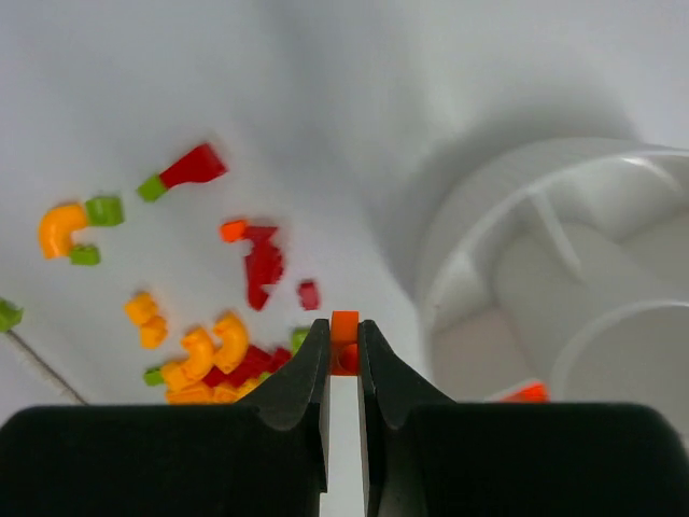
Suppose the green brick at pixel <103, 209> leans over sideways onto the red lego brick at pixel <309, 296>. Which side of the green brick at pixel <103, 209> should be propped, right or left, camera's view?
Right
If this image were projected onto a thin translucent screen, which side of the orange curved lego at pixel <62, 220> would the red lego brick at pixel <309, 296> seem to be on, right or left, to someone standing behind the screen?
Left
Which side should I shove the orange curved lego at pixel <62, 220> from, right or left, so it slides out of the frame across the closer side edge?
Right
If the green brick at pixel <103, 209> were slid sideways to the farther side edge of the photo, which edge would it reach, left or right?
Right
